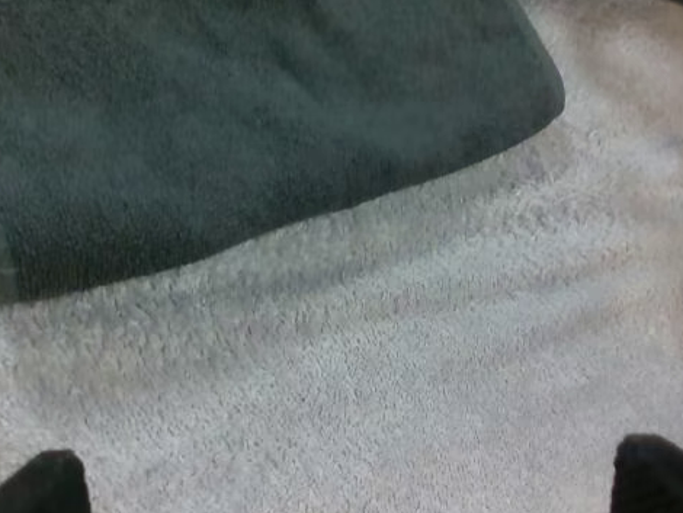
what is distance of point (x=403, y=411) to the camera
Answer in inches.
14.7 inches
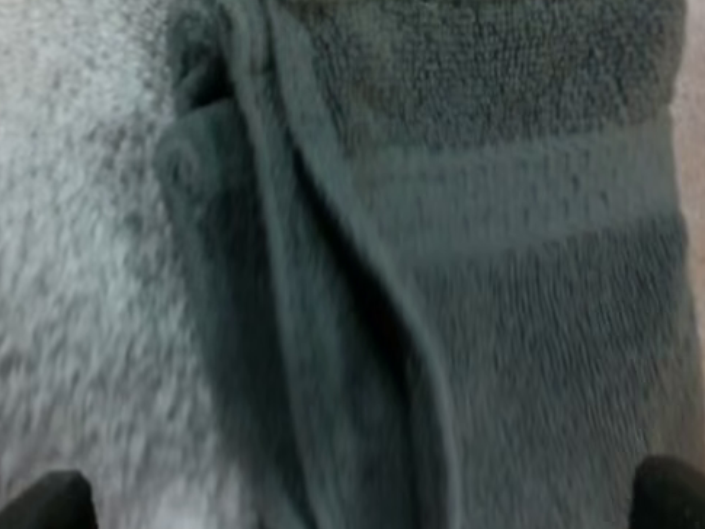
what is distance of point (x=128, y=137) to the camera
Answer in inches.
6.3 inches
